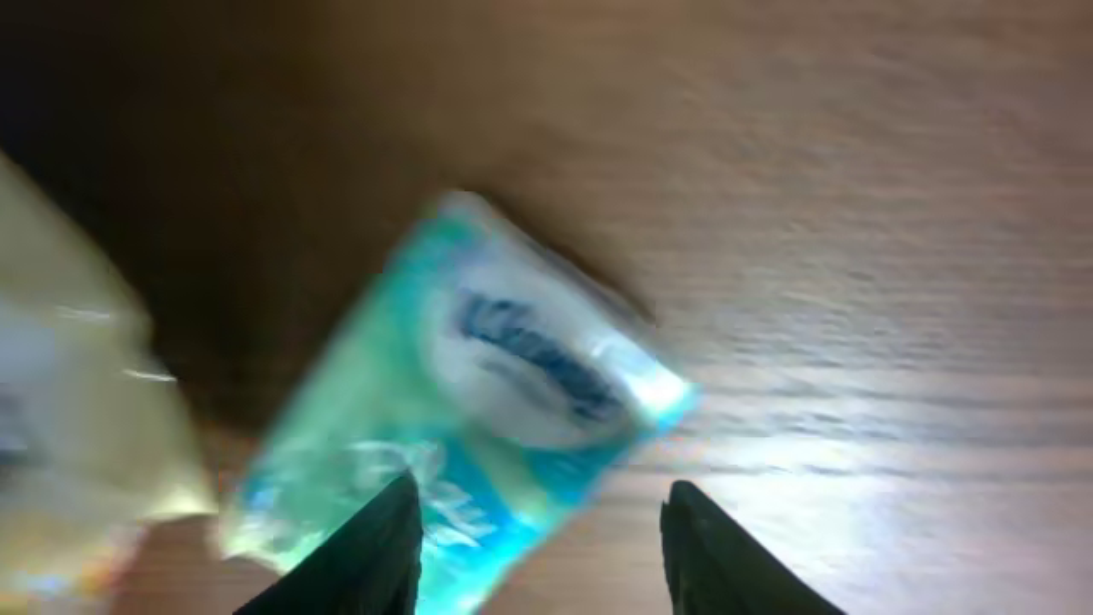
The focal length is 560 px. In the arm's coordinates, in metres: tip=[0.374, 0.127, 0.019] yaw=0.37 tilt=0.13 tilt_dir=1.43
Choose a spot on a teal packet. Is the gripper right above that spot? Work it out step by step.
Teal packet: at (475, 385)
Spot straight below the gripper: (540, 508)
Gap right in the image ≈ -0.011 m
Gap up in the image ≈ 0.022 m
Image right, in the arm's axes = (cos(yaw), sin(yaw)) = (cos(0.37), sin(0.37)) = (0.932, 0.362)
Image up, in the arm's axes = (-sin(yaw), cos(yaw)) = (-0.362, 0.932)
Move = gap right · image right + gap up · image up = -0.011 · (0.932, 0.362) + 0.022 · (-0.362, 0.932) = (-0.018, 0.017) m
Goal = tip + move = (0.374, 0.127) + (-0.018, 0.017) = (0.356, 0.144) m
Distance to move = √((-0.018)² + 0.017²) = 0.025 m
Lined up (within 0.02 m)? 0.025 ≥ 0.02, so no
